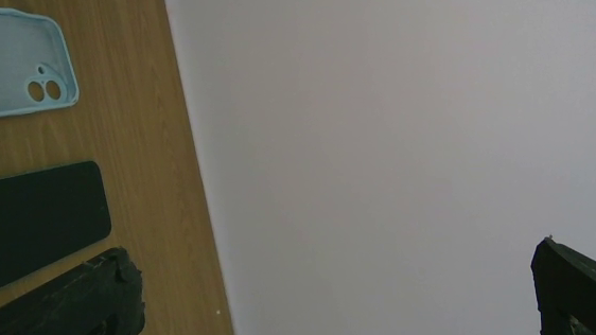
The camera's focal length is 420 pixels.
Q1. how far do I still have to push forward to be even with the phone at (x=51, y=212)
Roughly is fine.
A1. Approx. 18 centimetres.

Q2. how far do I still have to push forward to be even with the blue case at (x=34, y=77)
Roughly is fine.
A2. Approx. 24 centimetres.

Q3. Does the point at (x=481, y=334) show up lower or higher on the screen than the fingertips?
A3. Lower.

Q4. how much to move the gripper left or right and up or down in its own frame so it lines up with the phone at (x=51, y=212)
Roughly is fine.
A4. 22 centimetres left, then 13 centimetres down.

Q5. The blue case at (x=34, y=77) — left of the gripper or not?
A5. Yep.

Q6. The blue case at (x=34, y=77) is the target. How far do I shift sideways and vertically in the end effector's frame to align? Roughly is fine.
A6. 24 centimetres left, then 4 centimetres down.

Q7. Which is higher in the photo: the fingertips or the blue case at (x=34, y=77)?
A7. The blue case at (x=34, y=77).

